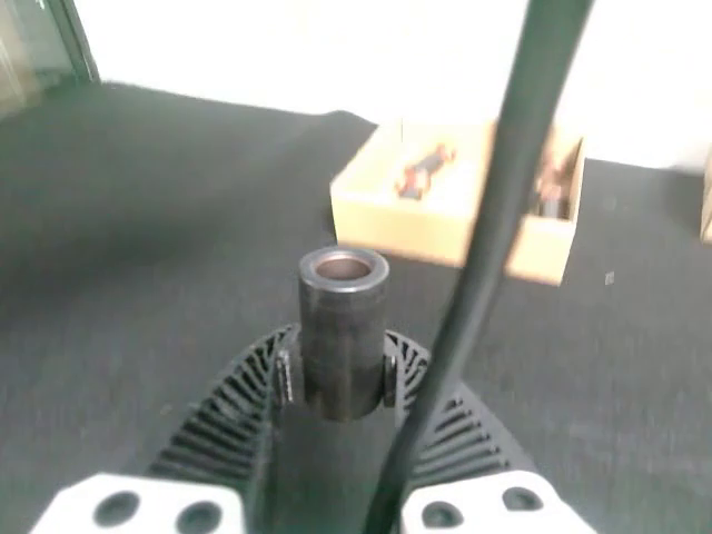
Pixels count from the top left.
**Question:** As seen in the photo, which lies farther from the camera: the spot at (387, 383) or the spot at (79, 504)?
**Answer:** spot at (387, 383)

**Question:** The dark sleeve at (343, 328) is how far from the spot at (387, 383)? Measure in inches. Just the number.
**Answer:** 0.9

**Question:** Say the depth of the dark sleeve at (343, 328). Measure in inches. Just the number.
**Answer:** 4.3

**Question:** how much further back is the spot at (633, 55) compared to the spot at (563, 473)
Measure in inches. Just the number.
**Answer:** 6.4

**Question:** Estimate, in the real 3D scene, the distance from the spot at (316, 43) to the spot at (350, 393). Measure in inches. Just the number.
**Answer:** 17.9

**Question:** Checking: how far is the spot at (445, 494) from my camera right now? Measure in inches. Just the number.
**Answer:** 3.0

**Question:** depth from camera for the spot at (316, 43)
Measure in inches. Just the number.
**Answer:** 19.8

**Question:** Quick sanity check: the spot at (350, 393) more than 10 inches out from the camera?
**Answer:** No.

